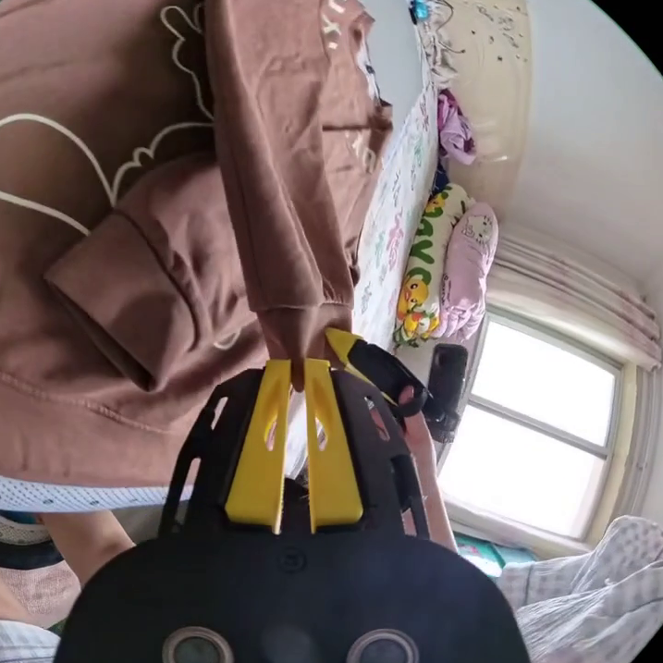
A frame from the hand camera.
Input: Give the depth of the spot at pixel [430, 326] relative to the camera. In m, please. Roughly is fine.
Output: About 1.23 m.
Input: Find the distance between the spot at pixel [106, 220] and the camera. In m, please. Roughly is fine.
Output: About 0.09 m.
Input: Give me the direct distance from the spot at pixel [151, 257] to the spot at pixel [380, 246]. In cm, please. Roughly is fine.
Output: About 59 cm.
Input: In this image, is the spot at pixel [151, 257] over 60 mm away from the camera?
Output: Yes.
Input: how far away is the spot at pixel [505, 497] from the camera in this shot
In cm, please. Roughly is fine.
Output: About 119 cm.
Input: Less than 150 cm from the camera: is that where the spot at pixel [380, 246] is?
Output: Yes.
